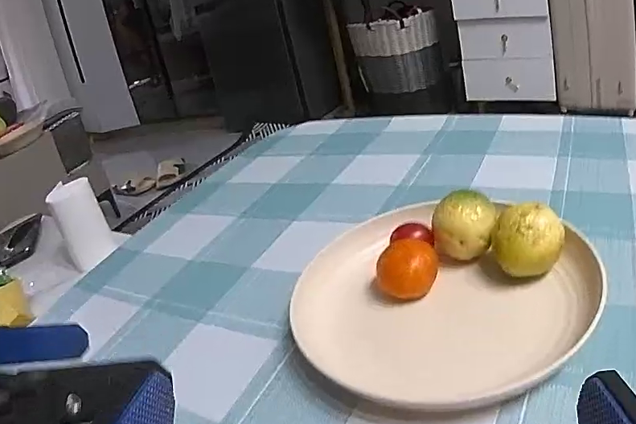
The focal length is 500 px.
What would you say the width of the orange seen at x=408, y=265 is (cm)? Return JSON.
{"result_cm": 4}
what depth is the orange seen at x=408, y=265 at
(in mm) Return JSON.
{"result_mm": 311}
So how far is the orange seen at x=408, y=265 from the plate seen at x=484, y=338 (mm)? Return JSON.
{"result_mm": 66}
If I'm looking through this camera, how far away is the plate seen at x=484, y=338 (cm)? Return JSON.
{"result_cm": 28}
